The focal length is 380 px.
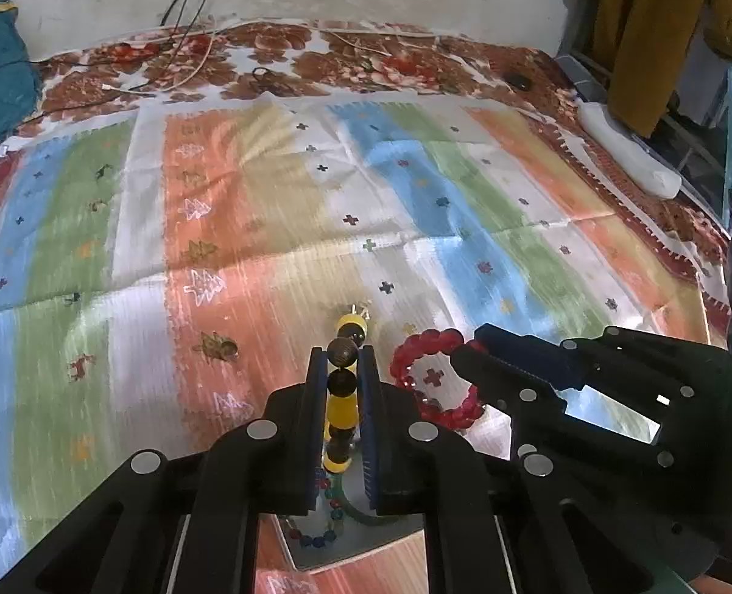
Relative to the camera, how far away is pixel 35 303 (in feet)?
0.94

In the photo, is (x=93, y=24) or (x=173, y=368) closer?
(x=173, y=368)

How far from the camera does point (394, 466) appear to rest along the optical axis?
2.86 inches

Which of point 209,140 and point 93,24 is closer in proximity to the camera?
point 209,140

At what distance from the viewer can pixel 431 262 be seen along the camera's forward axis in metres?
0.45

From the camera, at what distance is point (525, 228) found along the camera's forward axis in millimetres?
541

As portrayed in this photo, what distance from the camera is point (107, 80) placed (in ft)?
1.87

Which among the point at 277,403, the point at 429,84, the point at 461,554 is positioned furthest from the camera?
the point at 429,84

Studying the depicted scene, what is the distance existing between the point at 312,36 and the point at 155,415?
91.8 centimetres

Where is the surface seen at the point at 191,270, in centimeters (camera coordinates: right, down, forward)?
(-18.1, -2.6, 35.9)

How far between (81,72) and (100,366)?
0.76 metres

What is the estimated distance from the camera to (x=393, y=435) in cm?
8.1

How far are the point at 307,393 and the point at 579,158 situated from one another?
96.4 centimetres

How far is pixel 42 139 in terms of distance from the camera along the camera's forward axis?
1.485ft

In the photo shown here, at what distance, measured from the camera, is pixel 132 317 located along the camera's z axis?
1.040ft

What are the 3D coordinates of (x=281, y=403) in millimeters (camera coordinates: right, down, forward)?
(-22, 28, 93)

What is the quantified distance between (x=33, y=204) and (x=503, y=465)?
0.61 meters

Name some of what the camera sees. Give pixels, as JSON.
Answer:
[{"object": "red ring", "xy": [432, 349]}, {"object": "yellow-and-brown bead bracelet", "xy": [342, 403]}]
